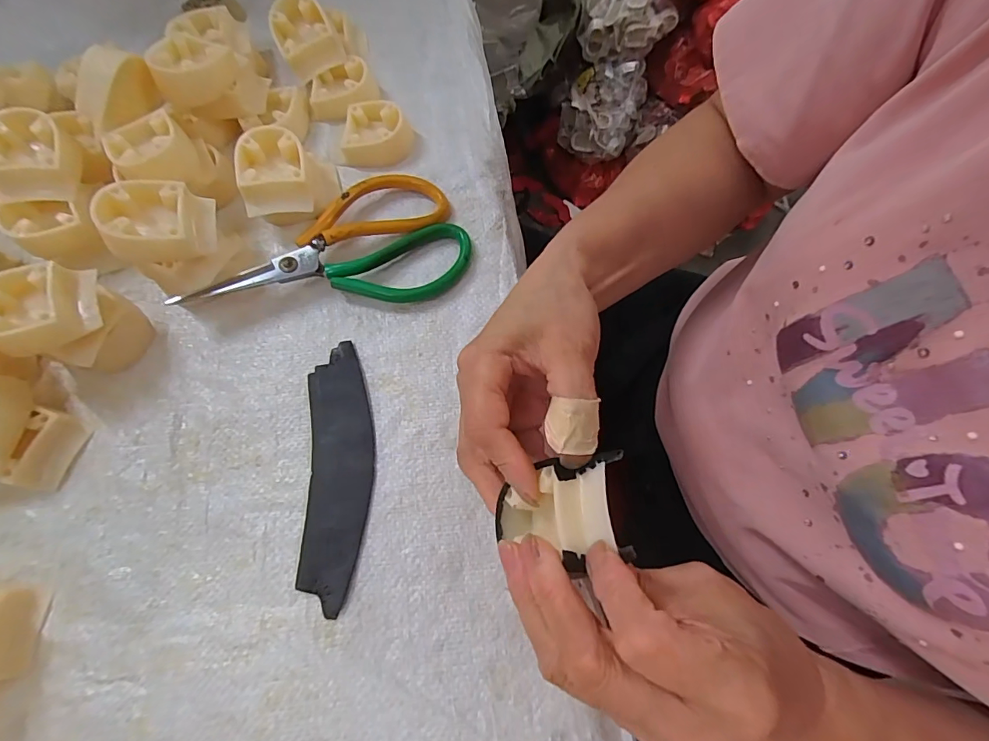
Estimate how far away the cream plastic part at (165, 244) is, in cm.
30.0
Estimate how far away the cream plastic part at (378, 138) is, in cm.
35.4
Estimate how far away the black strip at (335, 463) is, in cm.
27.7
